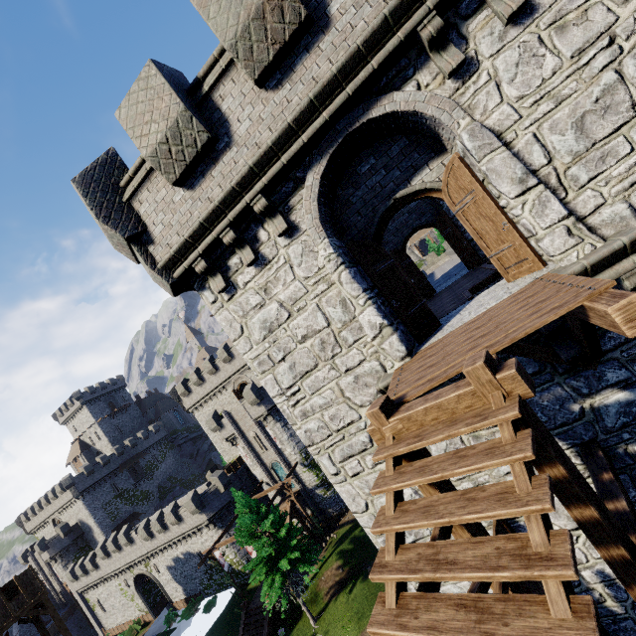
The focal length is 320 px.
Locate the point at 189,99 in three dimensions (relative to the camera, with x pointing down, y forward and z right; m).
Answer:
(-4.31, 6.28, -2.54)

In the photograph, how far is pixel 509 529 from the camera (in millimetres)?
6156

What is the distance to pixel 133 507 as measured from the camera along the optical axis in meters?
59.7

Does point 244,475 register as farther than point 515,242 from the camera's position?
Yes

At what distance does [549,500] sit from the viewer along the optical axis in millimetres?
2340

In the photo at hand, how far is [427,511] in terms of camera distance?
3.06 m

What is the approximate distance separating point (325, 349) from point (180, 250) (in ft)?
12.9

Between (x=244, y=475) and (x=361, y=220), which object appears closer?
(x=361, y=220)

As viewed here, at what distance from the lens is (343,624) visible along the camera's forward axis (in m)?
21.5

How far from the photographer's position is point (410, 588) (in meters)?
7.29

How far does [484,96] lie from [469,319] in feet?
12.2

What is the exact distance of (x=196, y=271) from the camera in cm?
768

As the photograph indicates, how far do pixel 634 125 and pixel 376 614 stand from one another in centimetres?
710

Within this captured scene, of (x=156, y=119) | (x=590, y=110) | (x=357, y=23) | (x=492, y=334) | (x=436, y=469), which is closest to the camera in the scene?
(x=436, y=469)

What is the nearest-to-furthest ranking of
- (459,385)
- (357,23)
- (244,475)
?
(459,385) < (357,23) < (244,475)

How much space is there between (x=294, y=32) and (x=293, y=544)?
89.5 feet

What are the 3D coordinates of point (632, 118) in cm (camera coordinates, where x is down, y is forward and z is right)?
(-292, 466, 461)

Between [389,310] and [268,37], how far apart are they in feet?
17.5

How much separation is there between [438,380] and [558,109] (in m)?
4.63

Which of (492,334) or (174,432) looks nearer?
(492,334)

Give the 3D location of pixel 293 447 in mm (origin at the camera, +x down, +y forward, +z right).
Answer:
(14605, 35812, -2742)

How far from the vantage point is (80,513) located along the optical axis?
55.0m

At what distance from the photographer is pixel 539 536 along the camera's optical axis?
2.32 metres
